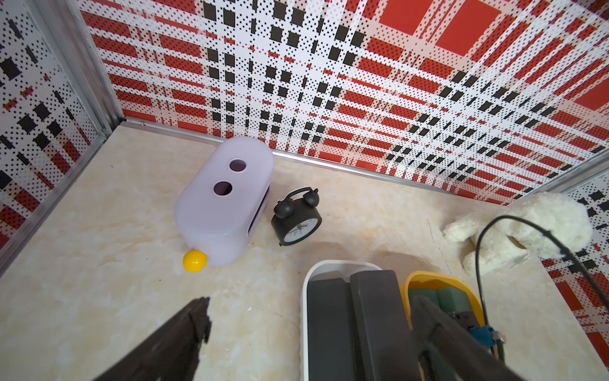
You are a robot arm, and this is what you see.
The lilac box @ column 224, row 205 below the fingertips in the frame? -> no
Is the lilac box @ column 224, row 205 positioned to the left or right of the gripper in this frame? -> left
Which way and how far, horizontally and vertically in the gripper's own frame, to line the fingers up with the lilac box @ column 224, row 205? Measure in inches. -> left: 4.6 inches, down: 2.7 inches
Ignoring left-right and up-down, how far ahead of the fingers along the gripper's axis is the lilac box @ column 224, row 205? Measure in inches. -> about 7.8 inches
